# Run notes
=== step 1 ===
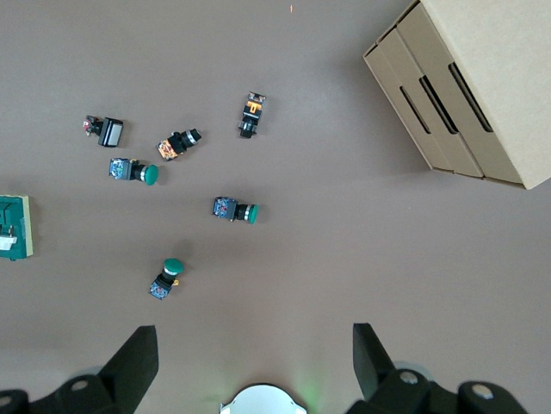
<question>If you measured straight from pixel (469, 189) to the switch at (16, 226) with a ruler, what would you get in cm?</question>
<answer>around 85.2 cm</answer>
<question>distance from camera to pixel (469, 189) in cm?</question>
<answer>around 62.1 cm</answer>
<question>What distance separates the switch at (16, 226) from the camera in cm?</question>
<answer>around 61.7 cm</answer>
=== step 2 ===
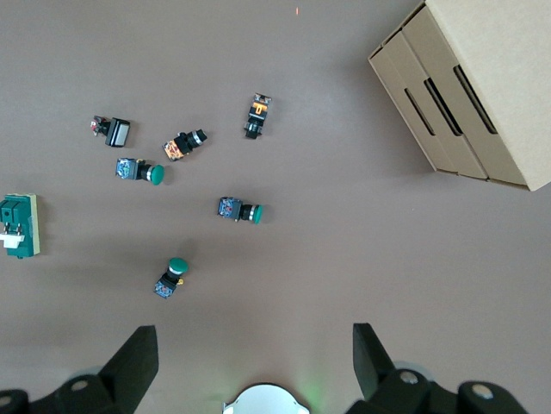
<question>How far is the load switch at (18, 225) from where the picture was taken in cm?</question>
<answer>around 62.0 cm</answer>
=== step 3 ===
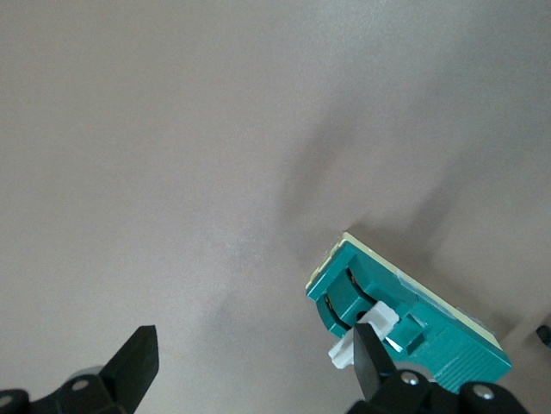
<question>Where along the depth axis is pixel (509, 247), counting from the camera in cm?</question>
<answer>around 20.2 cm</answer>
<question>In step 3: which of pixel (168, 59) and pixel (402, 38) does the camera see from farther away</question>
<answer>pixel (168, 59)</answer>
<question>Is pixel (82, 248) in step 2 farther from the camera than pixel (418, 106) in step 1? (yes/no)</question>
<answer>yes</answer>
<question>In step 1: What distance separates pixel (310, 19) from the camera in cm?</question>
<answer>around 56.5 cm</answer>
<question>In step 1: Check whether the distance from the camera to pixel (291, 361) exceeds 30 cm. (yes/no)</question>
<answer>yes</answer>
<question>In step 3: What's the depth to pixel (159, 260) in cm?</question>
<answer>around 25.5 cm</answer>
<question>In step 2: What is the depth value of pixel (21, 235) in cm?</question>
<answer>around 62.4 cm</answer>
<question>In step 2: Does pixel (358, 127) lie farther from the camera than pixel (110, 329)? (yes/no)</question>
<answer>no</answer>
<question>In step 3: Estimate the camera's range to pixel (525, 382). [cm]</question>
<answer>around 21.9 cm</answer>
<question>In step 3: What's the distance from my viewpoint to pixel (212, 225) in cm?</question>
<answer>around 23.9 cm</answer>
